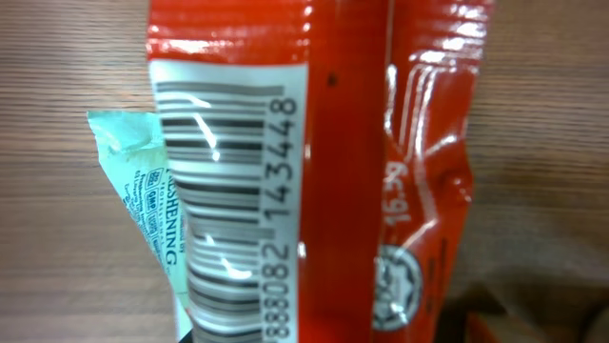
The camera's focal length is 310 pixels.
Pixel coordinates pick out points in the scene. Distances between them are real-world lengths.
the point at x=546, y=290 / the point at x=57, y=317 distance	0.268 meters
true distance the point at x=42, y=232 to the point at x=15, y=202	0.022 meters
depth at the point at x=45, y=18	0.164 meters
depth of the point at x=546, y=290	0.165 meters
camera range to the point at x=57, y=317	0.169 meters
depth at the point at x=15, y=202	0.167 meters
the point at x=100, y=171 depth	0.166 meters
